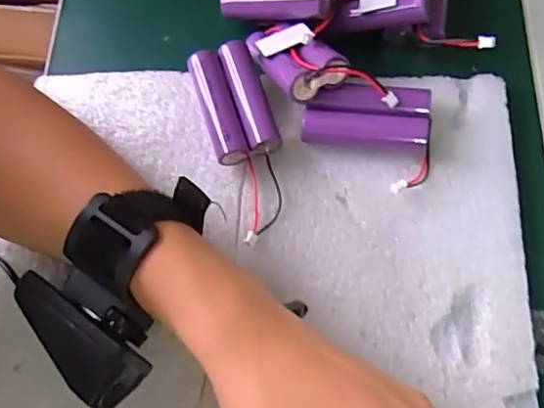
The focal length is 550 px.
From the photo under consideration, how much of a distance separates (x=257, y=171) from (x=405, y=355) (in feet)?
0.399

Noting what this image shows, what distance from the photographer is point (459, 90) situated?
315mm

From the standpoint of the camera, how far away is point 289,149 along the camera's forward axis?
0.305 meters

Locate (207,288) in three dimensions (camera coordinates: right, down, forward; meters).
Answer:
(-0.025, 0.033, 0.214)

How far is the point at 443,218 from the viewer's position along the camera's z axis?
28.8 centimetres

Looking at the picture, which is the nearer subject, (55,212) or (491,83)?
(55,212)

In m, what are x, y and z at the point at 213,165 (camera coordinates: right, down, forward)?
(-0.033, -0.021, 0.302)

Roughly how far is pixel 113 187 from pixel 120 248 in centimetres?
2.9

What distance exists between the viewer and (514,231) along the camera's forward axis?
28.7cm

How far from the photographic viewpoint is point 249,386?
7.78 inches

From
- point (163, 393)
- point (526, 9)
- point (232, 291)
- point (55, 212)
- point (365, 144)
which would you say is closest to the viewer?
point (232, 291)

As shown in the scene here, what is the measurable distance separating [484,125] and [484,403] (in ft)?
0.478

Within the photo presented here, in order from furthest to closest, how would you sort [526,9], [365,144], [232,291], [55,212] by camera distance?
[526,9] → [365,144] → [55,212] → [232,291]

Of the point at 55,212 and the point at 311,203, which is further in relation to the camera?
the point at 311,203

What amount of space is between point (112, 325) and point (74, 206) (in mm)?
54

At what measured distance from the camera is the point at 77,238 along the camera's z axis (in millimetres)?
226

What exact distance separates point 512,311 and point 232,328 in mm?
148

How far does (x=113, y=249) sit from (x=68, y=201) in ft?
0.113

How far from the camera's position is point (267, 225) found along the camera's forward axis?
0.950ft

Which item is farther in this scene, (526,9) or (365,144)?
(526,9)

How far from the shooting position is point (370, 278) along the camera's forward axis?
0.282 m

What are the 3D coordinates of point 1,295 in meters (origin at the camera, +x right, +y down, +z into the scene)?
(-0.143, 0.048, 0.284)

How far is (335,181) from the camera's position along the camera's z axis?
0.982ft
